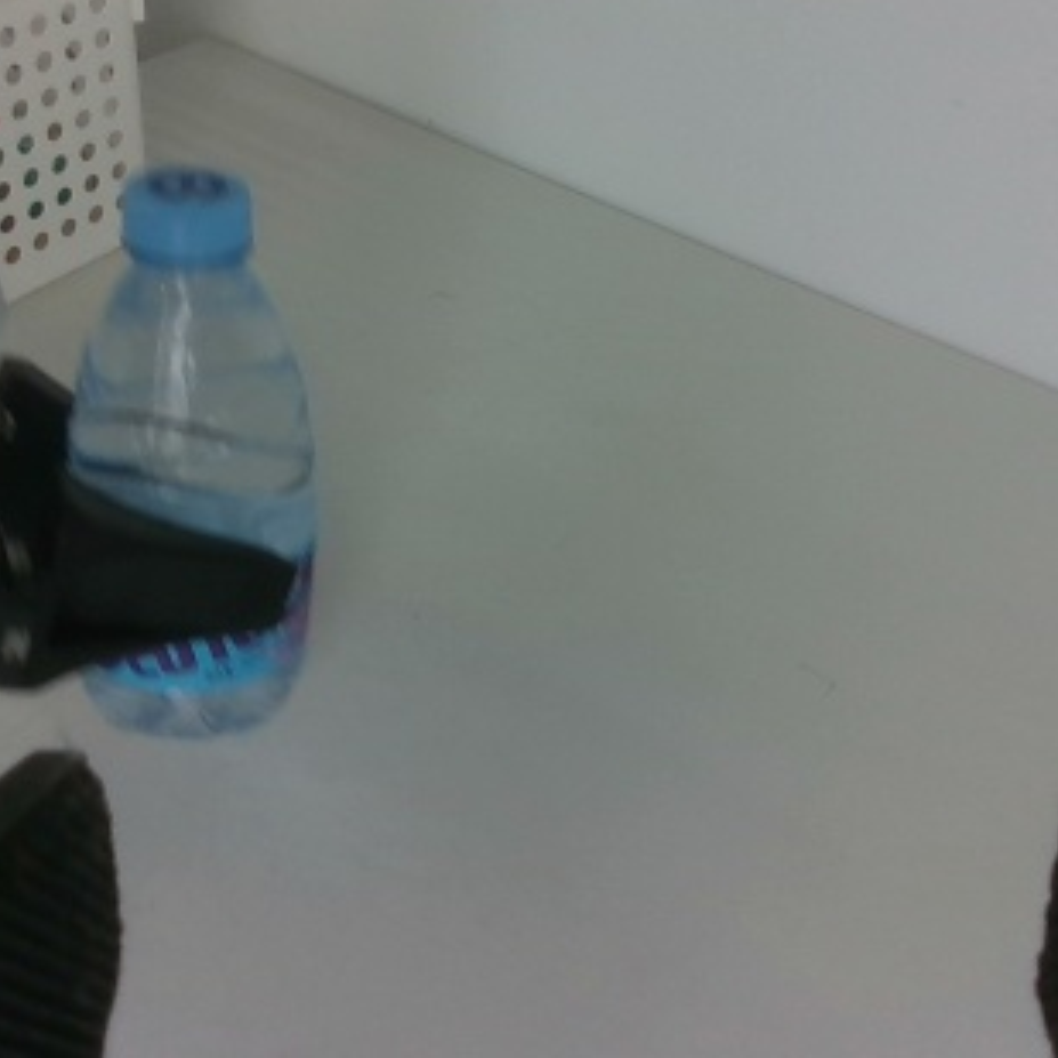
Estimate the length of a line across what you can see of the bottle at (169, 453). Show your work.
Physical size ≈ 6.8 cm
Opposite edges: (69, 460), (312, 444)
Apparent size = sqrt((312 - 69)^2 + (460 - 444)^2) = 244 px
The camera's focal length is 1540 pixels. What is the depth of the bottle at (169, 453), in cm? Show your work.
Distance from the camera = focal length * physical size / apparent size = 1540 * 6.8 / 244 = 42.9 cm
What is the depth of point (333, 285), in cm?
72.6
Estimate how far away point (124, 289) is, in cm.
40.9
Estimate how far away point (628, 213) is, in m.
0.79
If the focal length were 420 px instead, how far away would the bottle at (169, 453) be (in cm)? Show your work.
Distance from the camera = focal length * physical size / apparent size = 420 * 6.8 / 244 = 11.7 cm
